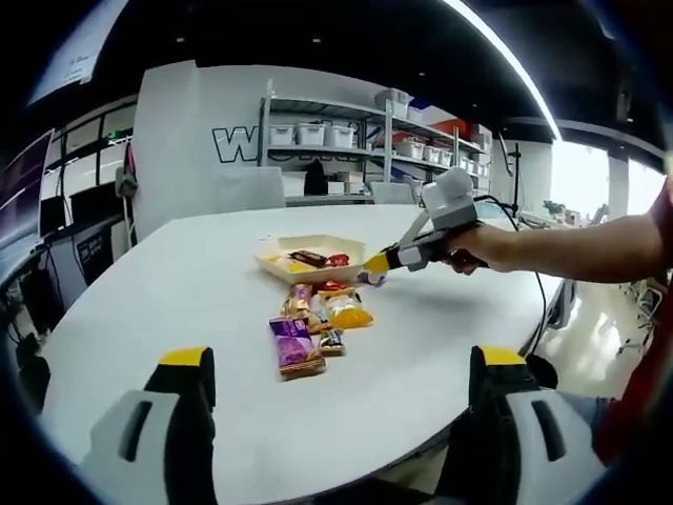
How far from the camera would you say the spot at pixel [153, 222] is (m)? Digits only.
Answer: 1.85
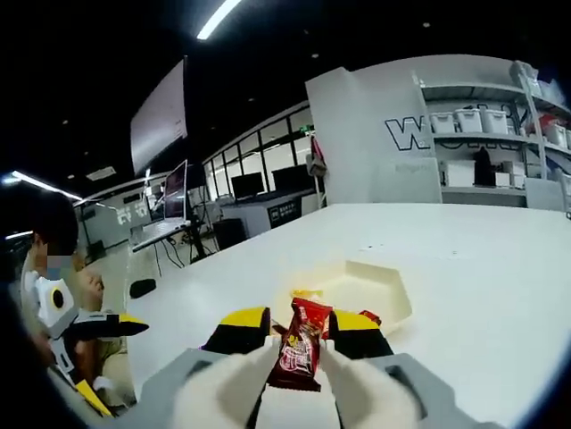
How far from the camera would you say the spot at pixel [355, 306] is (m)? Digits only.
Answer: 0.27
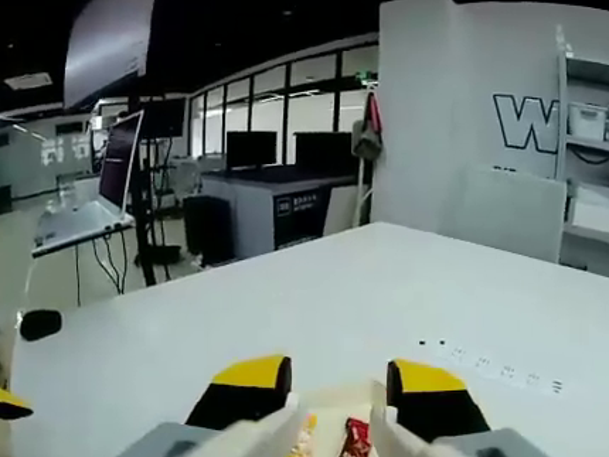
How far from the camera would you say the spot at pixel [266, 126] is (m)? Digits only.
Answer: 4.51
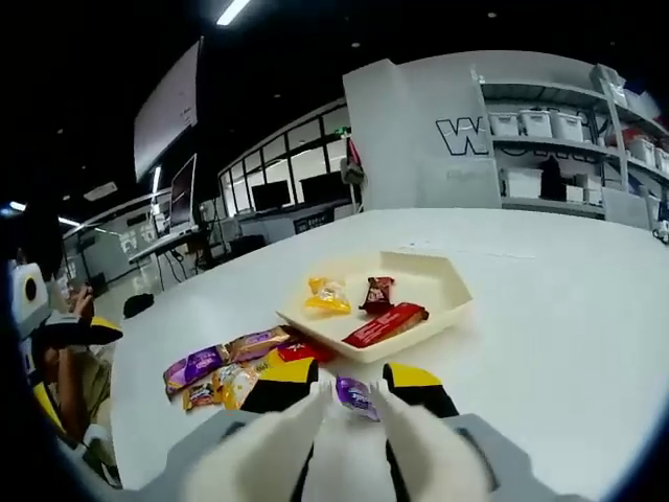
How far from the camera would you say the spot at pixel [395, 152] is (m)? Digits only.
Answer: 2.35
